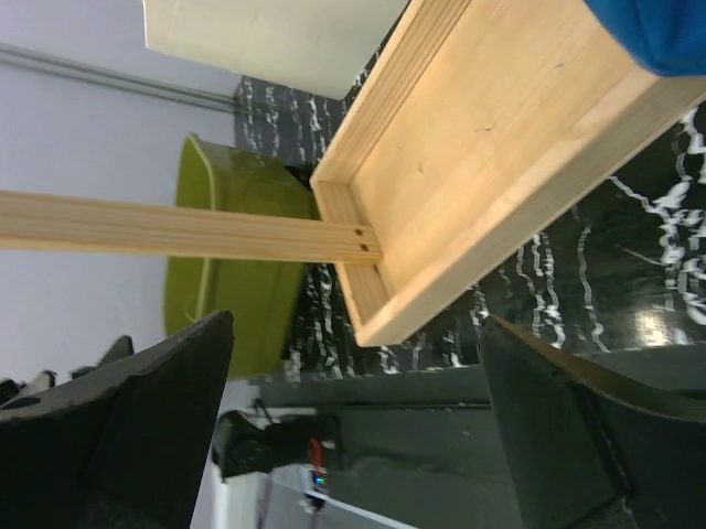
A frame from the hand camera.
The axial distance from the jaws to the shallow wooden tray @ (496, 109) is 261 mm.
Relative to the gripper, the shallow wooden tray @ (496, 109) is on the right.
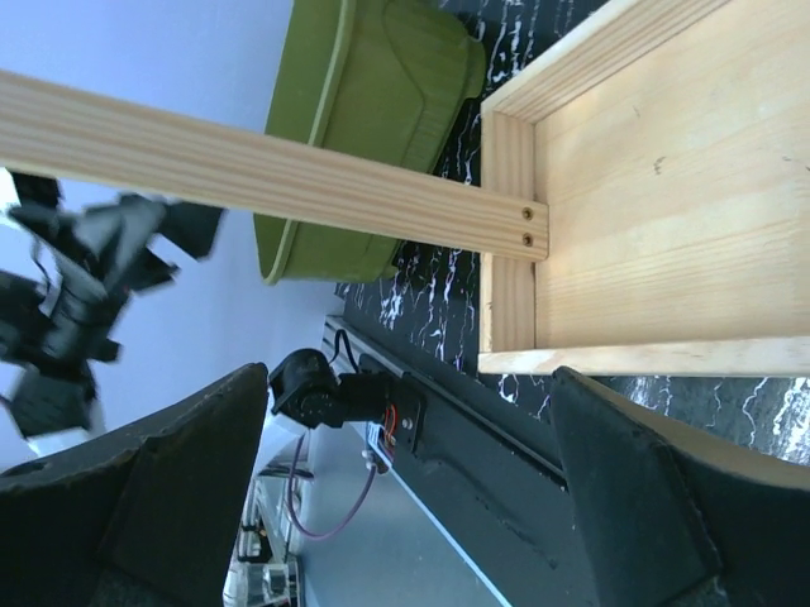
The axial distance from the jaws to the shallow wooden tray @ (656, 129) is 221 mm.
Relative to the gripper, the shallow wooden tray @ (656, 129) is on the right.
